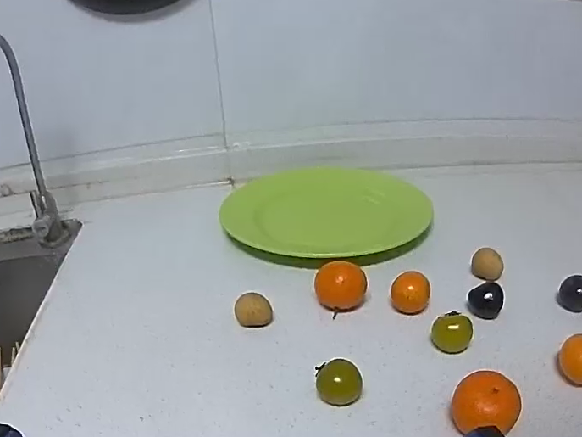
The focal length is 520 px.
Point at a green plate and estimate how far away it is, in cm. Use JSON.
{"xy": [307, 212], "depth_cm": 54.3}
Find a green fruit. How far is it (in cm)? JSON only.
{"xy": [335, 380], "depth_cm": 30.3}
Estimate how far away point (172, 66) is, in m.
0.589
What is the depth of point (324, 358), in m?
0.352
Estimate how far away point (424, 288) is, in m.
0.374
